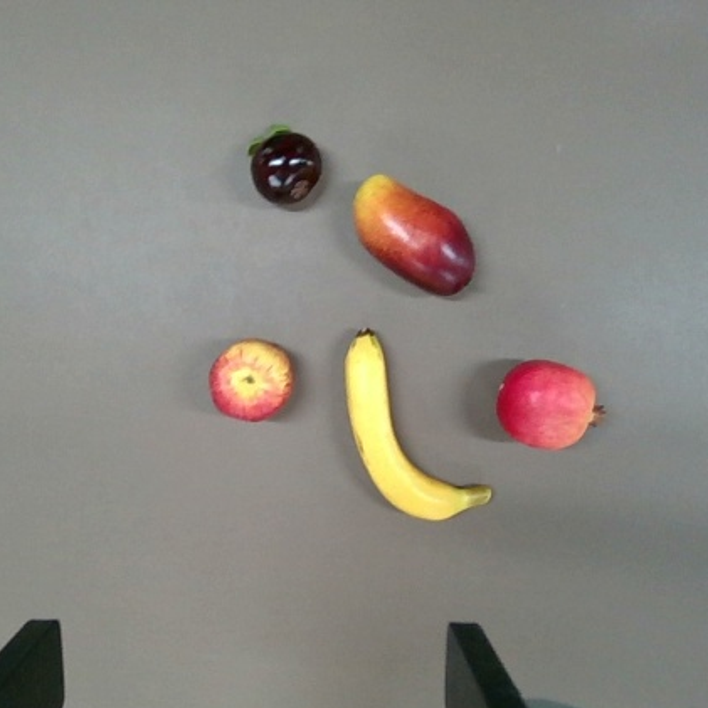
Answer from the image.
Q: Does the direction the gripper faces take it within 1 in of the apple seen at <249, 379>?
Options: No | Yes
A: No
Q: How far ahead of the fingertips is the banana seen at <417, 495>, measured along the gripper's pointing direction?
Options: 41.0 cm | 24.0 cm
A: 41.0 cm
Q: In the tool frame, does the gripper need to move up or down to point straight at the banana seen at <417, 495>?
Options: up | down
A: down
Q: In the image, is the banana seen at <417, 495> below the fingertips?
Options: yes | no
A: no
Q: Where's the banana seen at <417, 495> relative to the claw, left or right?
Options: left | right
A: right
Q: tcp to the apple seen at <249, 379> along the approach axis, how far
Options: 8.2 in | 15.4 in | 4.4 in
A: 15.4 in
